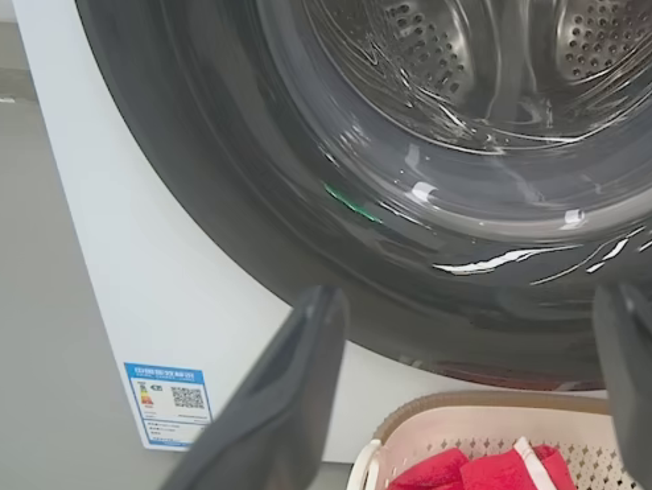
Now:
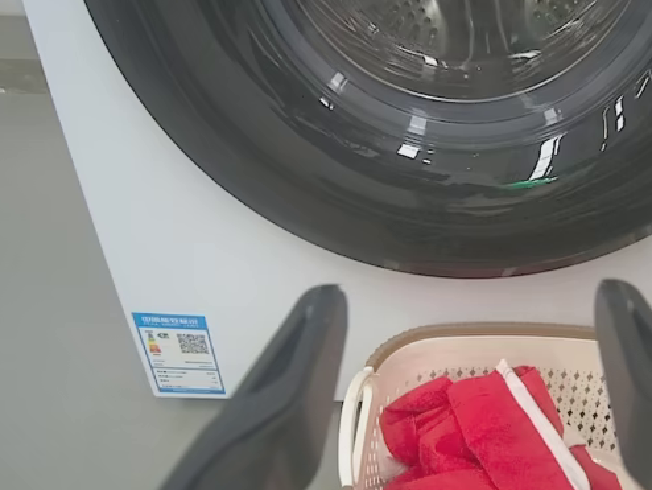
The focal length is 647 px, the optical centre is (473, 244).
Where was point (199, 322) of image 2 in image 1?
[196, 377]
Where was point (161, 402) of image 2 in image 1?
[150, 454]
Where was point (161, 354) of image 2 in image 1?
[153, 406]
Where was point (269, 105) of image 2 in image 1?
[280, 150]
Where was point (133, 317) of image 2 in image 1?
[125, 367]
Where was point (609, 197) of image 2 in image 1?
[650, 267]
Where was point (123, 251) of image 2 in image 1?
[113, 295]
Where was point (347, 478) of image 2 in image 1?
out of view
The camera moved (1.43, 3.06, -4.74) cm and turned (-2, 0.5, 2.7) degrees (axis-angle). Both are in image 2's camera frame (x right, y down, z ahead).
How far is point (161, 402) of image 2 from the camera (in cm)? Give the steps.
In image 1: (150, 454)
Lens distortion: small
With the camera's turn undone = (150, 454) rotated by (2, -0.5, -2.7) degrees = (156, 445)
Shift in y = 445 − 402 = 43 px
Pixels from centre = 445 − 244 = 201 px
Depth = (focal length × move down − pixels from centre × move ahead) / shift = (647 × 3.06 − 201 × (-4.74)) / 43 = (1979.82 − (-952.74)) / 43 = 2932.56 / 43 = 68.2 cm
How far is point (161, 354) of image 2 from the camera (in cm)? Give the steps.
In image 1: (153, 406)
Lens distortion: small
With the camera's turn undone = (153, 406) rotated by (2, -0.5, -2.7) degrees = (156, 398)
Shift in y = 398 − 354 = 44 px
Pixels from centre = 398 − 244 = 154 px
Depth = (focal length × move down − pixels from centre × move ahead) / shift = (647 × 3.06 − 154 × (-4.74)) / 44 = (1979.82 − (-729.96)) / 44 = 2709.78 / 44 = 61.6 cm
